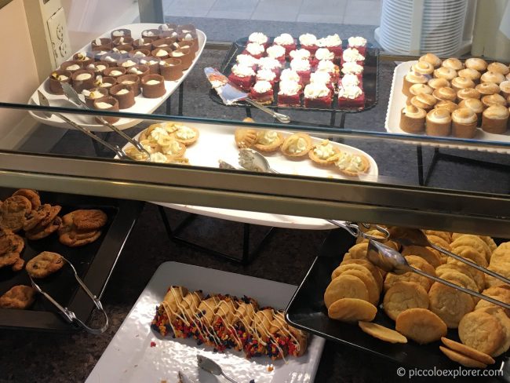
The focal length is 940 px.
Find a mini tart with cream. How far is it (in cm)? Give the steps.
Position in the image: (351, 164)
Edge pixels: (335, 160), (369, 167)
Apparent size = √((369 - 335)² + (167 - 160)²) = 35 px
Real size ≈ 5.5 cm
Depth = focal length · real size / apparent size = 940 · 5.5 / 35 = 147.7 cm
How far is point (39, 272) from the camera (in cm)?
189.1
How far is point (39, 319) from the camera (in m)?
1.82
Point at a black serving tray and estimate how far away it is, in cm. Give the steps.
Position in the image: (366, 81)
Edge pixels: (220, 71), (377, 85)
Apparent size = √((377 - 220)² + (85 - 71)²) = 158 px
Real size ≈ 28.6 cm
Depth = focal length · real size / apparent size = 940 · 28.6 / 158 = 170.2 cm
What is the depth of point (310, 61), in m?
1.74
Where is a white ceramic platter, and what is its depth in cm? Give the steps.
Position in the image: (227, 151)
Edge pixels: (124, 147), (376, 180)
Apparent size = √((376 - 124)² + (180 - 147)²) = 254 px
Real size ≈ 41.6 cm
Depth = focal length · real size / apparent size = 940 · 41.6 / 254 = 154.0 cm
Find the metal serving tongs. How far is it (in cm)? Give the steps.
Position in the image: (264, 166)
Edge pixels: (239, 152), (384, 240)
Apparent size = √((384 - 239)² + (240 - 152)²) = 170 px
Real size ≈ 27.9 cm
Depth = focal length · real size / apparent size = 940 · 27.9 / 170 = 154.3 cm
